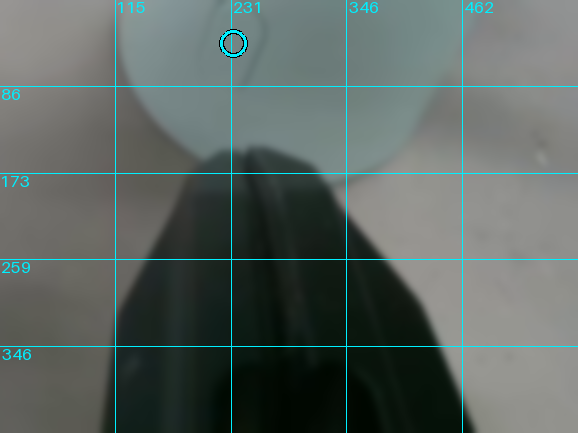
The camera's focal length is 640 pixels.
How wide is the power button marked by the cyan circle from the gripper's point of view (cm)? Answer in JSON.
{"answer_cm": 1.0}
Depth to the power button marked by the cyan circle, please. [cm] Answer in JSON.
{"answer_cm": 12.0}
